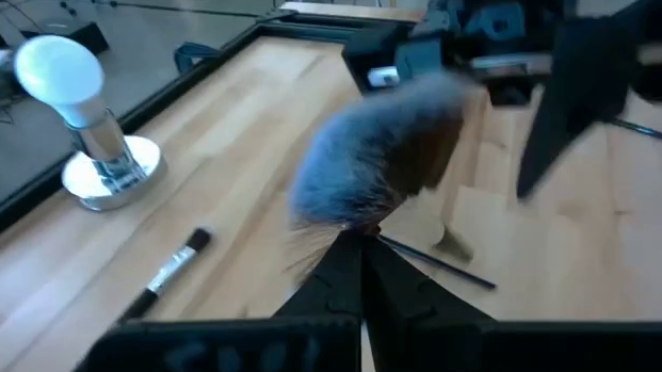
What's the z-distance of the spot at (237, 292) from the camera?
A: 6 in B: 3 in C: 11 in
C
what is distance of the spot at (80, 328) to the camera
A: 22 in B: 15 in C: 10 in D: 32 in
C
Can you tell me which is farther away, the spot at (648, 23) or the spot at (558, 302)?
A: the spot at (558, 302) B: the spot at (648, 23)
A
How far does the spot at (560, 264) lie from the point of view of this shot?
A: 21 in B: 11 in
B
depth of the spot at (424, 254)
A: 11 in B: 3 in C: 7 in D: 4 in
A
